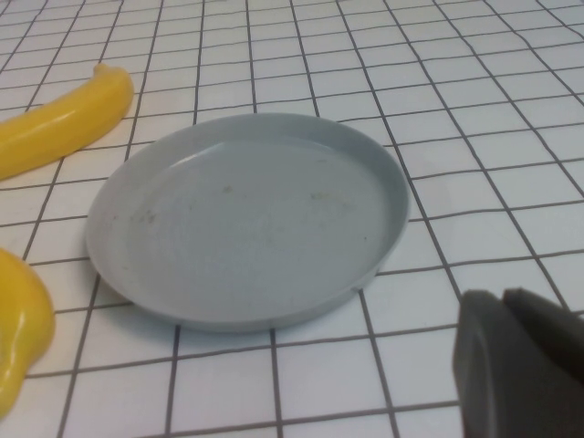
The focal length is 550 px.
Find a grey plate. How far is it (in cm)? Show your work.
Location: (247, 213)
Endpoints: (87, 223), (405, 223)
Size in pixels = 405 - 87 = 318 px
True size ≈ 18.0 cm
Distance from the camera = focal length * true size / size in pixels = 550 * 18.0 / 318 = 31.1 cm
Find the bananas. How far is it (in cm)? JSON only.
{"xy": [18, 328], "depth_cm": 25.6}
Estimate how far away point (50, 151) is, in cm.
38.7
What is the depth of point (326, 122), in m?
0.375
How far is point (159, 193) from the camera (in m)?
0.356
